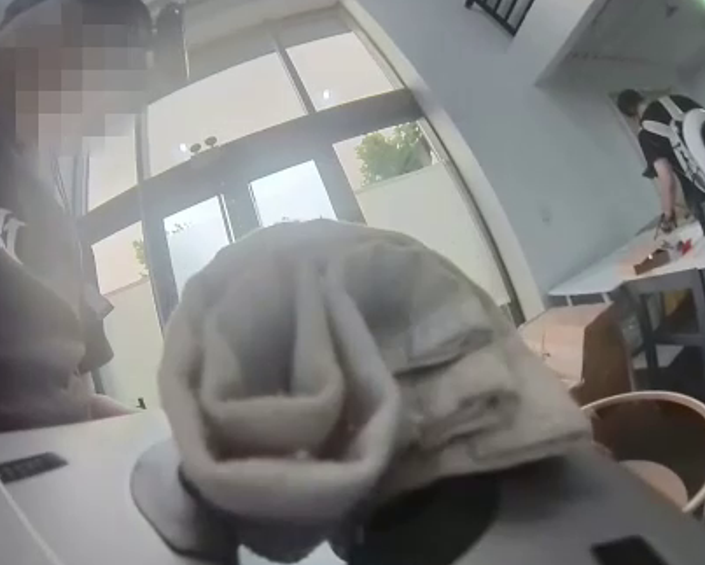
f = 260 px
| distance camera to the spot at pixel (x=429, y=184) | 2.089 metres |
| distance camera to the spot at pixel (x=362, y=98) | 2.063 metres |
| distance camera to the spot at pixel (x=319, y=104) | 2.117 metres |
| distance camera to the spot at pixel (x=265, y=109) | 2.075 metres |
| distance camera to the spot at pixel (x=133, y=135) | 1.971 metres |
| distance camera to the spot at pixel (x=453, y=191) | 2.094 metres |
